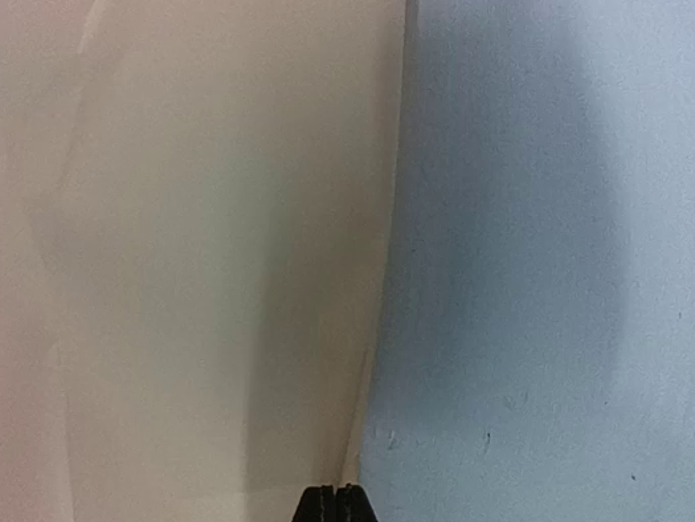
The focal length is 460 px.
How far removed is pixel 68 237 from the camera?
0.15m

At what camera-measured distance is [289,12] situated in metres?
0.12

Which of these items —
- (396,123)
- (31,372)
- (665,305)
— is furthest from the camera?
(31,372)

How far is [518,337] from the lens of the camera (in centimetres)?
9.6

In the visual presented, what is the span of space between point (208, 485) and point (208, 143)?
10.3cm

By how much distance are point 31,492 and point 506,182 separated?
234 millimetres

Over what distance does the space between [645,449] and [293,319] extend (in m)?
0.09

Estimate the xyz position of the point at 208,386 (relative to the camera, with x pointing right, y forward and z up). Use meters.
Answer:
(-0.040, 0.124, -0.036)

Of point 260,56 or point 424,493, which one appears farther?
point 260,56

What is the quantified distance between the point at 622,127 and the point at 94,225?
16.3cm

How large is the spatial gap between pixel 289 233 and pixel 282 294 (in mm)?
16

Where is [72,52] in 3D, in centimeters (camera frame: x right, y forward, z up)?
(-11.8, 15.9, 9.2)

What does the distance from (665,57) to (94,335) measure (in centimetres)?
19.2

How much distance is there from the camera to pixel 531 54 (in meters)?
0.10

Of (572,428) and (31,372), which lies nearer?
(572,428)

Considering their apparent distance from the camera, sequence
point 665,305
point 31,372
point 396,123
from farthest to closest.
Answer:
point 31,372 > point 396,123 > point 665,305

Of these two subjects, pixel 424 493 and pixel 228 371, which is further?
pixel 228 371

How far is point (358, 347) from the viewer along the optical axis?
0.11 m

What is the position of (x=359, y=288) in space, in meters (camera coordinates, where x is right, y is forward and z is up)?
(0.003, 0.110, -0.007)

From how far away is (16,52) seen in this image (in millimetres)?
180

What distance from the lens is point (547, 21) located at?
0.10 m

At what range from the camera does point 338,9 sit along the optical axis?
0.12 meters

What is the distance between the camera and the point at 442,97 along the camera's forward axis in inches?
4.12
